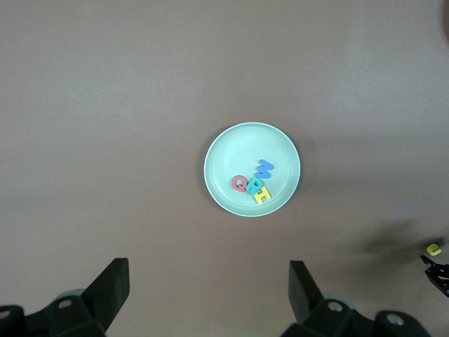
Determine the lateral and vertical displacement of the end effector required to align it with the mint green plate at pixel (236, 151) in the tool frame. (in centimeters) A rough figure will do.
The end effector points straight at the mint green plate after shifting 3 centimetres to the right and 7 centimetres up.
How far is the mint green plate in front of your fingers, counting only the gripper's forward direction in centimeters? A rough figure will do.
Depth-wise, along the approach, the mint green plate lies in front of the fingers by 42 centimetres.
